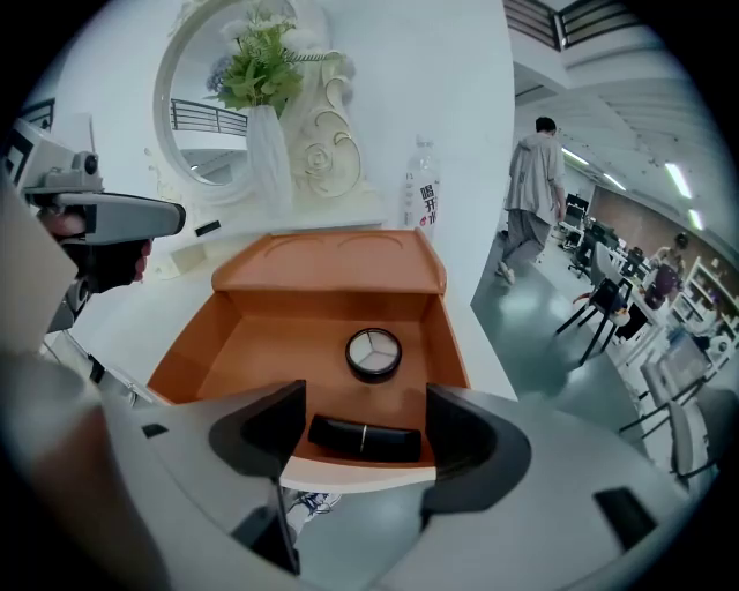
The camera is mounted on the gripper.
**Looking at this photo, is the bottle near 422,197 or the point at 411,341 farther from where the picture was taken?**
bottle near 422,197

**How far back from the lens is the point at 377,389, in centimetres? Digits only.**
13.9

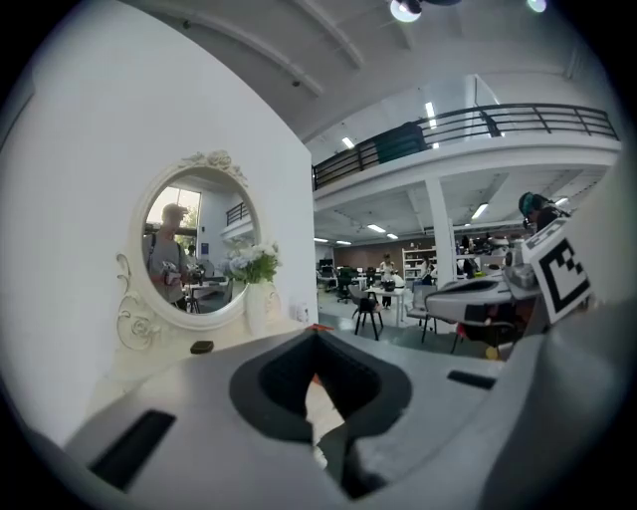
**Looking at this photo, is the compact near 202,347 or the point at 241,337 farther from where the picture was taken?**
point at 241,337

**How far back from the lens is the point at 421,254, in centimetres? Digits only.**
449.1

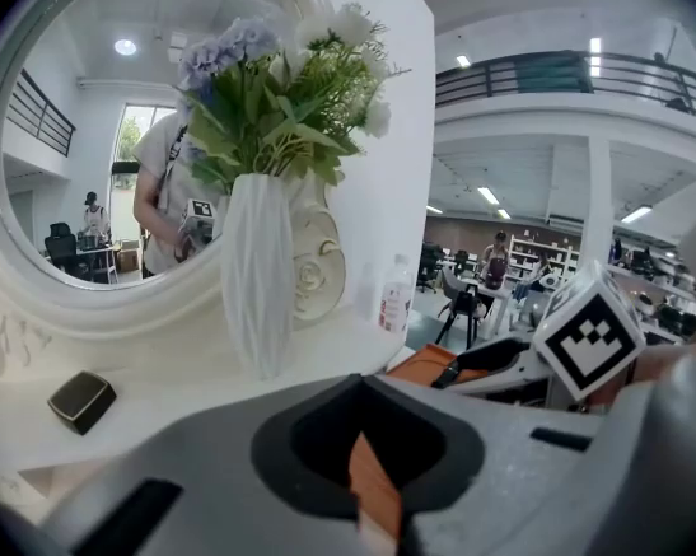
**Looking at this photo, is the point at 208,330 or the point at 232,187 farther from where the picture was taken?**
point at 232,187

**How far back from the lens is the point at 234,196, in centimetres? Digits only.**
15.3

